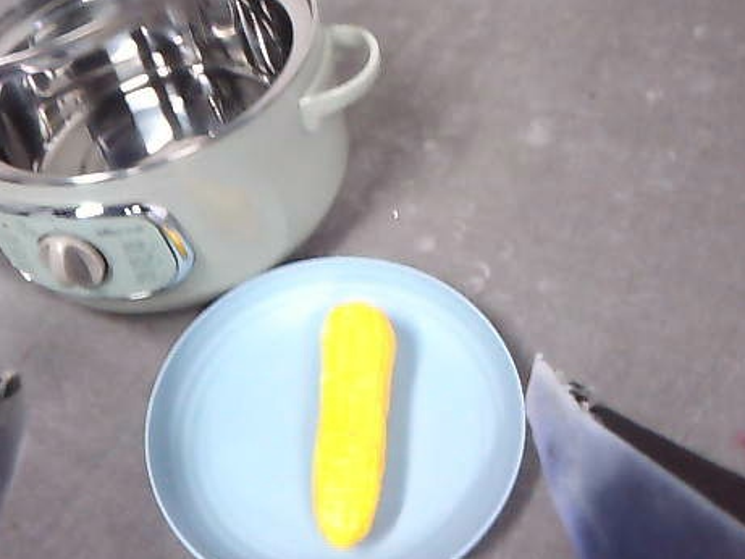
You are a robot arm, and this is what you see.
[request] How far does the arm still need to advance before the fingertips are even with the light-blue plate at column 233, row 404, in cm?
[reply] Approx. 24.2cm.
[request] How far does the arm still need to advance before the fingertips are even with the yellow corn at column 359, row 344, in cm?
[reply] Approx. 22.8cm.
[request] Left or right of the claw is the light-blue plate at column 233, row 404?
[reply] From what I can see, left.
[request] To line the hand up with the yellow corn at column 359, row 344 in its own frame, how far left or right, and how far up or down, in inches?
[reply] You'd move 1.6in right and 4.5in down.
